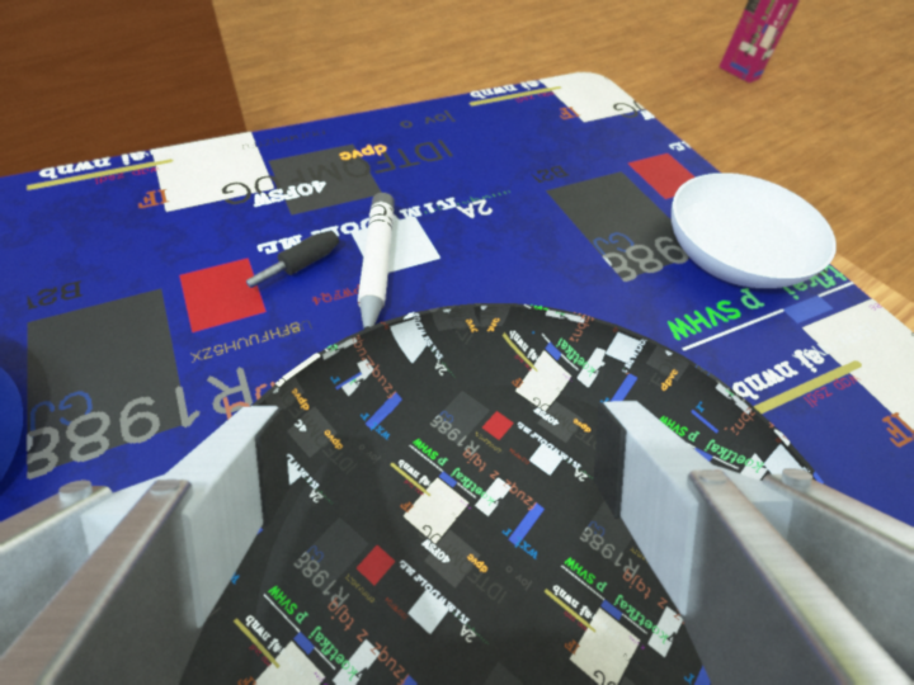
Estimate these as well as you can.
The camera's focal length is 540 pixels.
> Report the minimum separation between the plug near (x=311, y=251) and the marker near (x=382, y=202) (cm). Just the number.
1.2
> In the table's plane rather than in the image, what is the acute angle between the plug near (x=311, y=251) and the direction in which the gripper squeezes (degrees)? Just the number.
44
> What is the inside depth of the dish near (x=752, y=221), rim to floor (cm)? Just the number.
1.2
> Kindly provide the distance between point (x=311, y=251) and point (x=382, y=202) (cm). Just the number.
4.4
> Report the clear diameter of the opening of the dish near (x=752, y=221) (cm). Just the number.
7.3
